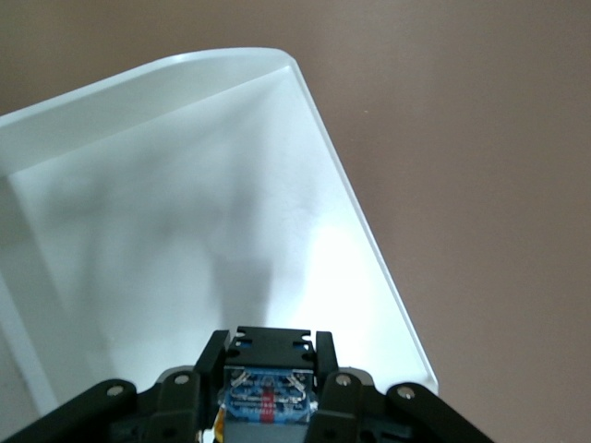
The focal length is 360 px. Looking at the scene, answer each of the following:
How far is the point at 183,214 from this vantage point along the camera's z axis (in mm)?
266

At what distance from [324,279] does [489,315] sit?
0.173 meters

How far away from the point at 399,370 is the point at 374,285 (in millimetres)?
69

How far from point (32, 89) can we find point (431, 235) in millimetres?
360

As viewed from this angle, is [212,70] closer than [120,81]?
No

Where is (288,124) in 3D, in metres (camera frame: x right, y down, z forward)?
(-0.007, -0.076, 0.274)

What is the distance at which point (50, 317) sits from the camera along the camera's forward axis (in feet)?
0.839

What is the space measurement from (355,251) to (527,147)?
0.208m

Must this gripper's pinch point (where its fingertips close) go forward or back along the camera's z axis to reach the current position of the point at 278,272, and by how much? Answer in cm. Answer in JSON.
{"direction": "forward", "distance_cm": 10.7}

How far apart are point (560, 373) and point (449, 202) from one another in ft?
0.636

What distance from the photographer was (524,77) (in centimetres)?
34.1

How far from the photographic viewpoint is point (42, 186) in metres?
0.258

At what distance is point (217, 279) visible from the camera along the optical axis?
26.7cm

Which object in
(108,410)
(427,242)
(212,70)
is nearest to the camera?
(108,410)

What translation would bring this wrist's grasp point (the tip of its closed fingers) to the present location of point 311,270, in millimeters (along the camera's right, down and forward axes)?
(21, -23, 110)

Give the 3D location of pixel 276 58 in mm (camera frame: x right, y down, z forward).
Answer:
(-15, -118, 256)

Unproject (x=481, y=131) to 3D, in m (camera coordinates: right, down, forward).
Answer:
(0.173, -0.086, 0.335)

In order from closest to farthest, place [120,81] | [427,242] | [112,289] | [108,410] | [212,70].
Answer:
[108,410] → [120,81] → [212,70] → [112,289] → [427,242]

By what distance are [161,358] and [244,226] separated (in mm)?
115

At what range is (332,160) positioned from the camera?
27.8 centimetres

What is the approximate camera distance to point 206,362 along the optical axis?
0.428 ft

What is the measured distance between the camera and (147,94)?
218mm

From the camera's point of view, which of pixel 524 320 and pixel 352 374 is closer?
pixel 352 374

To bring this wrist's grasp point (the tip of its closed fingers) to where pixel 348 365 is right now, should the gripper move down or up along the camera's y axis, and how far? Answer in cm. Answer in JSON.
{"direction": "down", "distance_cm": 4.9}

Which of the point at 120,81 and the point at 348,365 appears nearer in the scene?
the point at 120,81

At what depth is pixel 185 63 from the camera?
0.198 metres

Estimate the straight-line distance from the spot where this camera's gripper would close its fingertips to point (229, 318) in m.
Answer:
0.111
